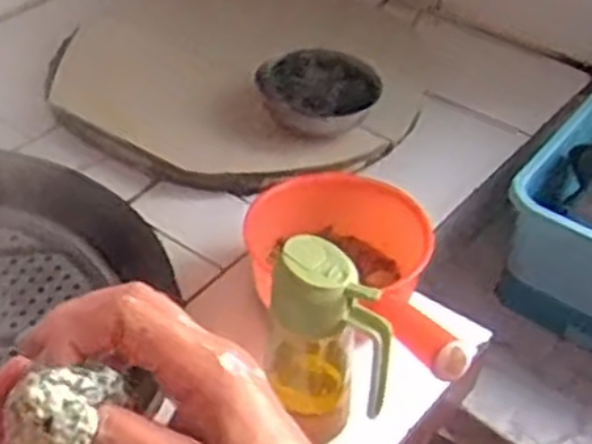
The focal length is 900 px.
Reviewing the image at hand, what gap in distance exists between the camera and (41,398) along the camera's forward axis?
32.0 cm

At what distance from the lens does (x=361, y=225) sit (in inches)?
37.28

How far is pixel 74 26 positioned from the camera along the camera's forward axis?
1332mm

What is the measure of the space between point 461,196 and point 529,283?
15.0 cm

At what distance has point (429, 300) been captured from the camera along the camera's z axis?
90.2cm

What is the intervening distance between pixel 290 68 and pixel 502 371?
440mm

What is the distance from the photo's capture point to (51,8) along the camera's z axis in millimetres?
1405

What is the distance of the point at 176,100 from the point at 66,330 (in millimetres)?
827

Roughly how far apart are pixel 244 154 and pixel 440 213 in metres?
0.253

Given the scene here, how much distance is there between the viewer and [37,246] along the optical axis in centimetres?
99.3

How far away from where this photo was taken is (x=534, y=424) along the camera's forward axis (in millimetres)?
943

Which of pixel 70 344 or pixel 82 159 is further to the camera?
pixel 82 159

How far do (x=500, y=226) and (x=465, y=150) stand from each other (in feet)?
0.356

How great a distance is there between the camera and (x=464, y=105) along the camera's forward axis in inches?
51.57

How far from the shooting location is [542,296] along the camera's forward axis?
3.384 feet

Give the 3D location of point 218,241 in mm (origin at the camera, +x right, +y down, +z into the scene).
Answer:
(-83, 21, 966)

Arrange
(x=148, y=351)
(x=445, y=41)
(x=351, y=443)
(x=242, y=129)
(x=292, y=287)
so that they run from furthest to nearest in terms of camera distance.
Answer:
(x=445, y=41)
(x=242, y=129)
(x=351, y=443)
(x=292, y=287)
(x=148, y=351)

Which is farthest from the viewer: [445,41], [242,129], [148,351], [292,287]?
[445,41]

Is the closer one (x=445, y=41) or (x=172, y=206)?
(x=172, y=206)

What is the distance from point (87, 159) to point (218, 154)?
16.5 centimetres

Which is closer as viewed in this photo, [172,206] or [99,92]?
[172,206]

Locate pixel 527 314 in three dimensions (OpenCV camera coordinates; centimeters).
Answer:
(27.4, 11.0, 106.4)

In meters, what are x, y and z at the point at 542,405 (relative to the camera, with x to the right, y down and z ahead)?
(0.267, 0.198, 0.961)
